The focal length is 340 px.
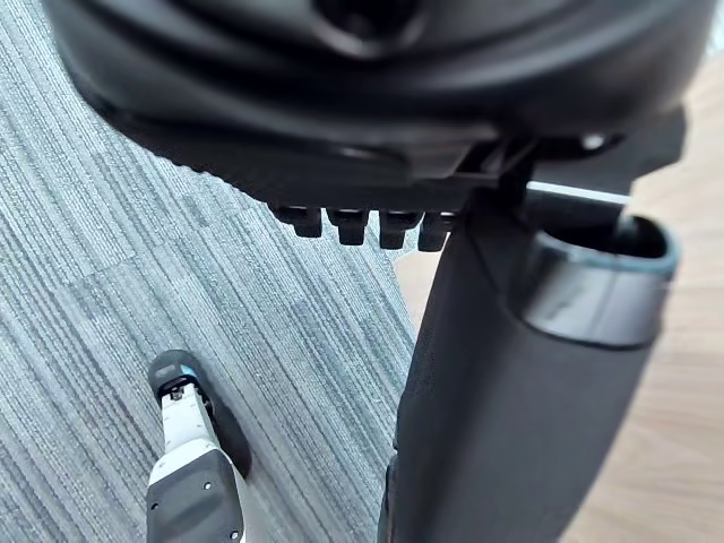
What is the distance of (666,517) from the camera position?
0.21 meters

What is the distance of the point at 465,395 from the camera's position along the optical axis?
5.3 centimetres

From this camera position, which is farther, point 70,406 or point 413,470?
point 70,406

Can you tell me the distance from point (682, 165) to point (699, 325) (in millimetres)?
78

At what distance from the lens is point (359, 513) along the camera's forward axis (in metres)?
0.48

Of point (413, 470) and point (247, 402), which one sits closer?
point (413, 470)

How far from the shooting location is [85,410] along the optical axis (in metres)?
0.40

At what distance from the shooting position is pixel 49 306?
1.324ft

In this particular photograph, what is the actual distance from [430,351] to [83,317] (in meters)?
0.51

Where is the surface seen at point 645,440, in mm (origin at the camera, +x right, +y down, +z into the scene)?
(168, 95, 211)

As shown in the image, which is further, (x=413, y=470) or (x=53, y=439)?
(x=53, y=439)

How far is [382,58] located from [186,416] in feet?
1.35

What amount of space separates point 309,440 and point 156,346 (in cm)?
23.7

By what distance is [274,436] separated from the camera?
1.512 feet

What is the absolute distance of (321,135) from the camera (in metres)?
0.05

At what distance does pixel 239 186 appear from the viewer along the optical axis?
67mm

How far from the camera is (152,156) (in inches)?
17.95

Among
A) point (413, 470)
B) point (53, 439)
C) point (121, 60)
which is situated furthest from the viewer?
point (53, 439)

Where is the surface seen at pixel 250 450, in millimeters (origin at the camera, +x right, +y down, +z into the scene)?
(-169, 216, 449)

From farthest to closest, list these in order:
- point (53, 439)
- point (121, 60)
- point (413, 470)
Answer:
point (53, 439)
point (413, 470)
point (121, 60)

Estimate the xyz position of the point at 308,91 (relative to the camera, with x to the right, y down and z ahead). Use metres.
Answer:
(-0.009, -0.024, 0.042)

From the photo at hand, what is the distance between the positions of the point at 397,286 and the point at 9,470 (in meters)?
0.53

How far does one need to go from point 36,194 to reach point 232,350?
0.30 metres
